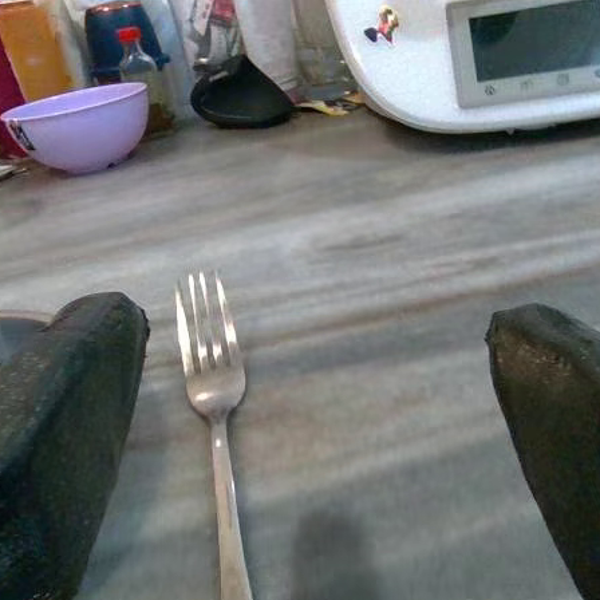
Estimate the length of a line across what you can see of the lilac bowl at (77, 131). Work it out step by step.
True span ≈ 11.8 cm
Edge pixels: (19, 144), (146, 118)
Apparent span = √((146 - 19)² + (144 - 118)²) = 130 px
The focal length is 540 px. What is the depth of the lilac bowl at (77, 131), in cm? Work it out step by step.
Distance = focal length · true span / apparent span = 540 · 11.8 / 130 = 49.0 cm
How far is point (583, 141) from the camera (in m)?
0.372
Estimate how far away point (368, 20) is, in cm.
40.3
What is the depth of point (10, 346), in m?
0.213
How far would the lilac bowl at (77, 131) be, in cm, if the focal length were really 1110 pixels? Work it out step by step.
Distance = focal length · true span / apparent span = 1110 · 11.8 / 130 = 100.8 cm
